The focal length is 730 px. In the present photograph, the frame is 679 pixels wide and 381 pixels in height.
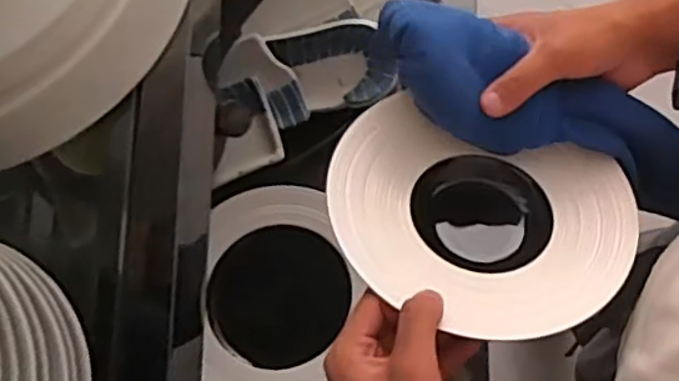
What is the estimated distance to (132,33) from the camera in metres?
0.567

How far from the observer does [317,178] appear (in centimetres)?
76.0

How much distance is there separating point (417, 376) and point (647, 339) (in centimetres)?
14.1

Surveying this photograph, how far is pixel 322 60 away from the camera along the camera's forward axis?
793 mm

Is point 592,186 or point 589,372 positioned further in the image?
point 589,372

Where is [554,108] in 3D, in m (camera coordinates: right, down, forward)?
(0.140, -0.053, 0.455)

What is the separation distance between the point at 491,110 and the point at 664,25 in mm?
122

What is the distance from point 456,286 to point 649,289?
129mm

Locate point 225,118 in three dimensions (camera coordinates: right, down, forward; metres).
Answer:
(-0.088, -0.058, 0.627)

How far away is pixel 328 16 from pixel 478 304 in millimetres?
485

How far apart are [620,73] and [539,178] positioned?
0.286 ft

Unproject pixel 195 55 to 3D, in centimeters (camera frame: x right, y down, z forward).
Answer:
(-14.8, -14.4, 83.6)

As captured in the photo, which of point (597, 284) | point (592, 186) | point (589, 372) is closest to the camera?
point (597, 284)

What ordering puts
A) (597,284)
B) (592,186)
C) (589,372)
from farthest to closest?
(589,372) → (592,186) → (597,284)

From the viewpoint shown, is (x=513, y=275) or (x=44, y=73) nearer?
(x=513, y=275)

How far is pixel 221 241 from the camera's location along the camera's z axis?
0.746 metres

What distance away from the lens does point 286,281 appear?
74.6 cm

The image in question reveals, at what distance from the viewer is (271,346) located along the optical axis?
727 millimetres

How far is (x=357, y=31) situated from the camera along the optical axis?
2.514ft

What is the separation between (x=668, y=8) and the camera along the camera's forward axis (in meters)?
0.430

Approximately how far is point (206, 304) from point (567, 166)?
1.317 feet

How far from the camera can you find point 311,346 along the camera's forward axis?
72.9 centimetres

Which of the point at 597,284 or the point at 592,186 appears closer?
the point at 597,284
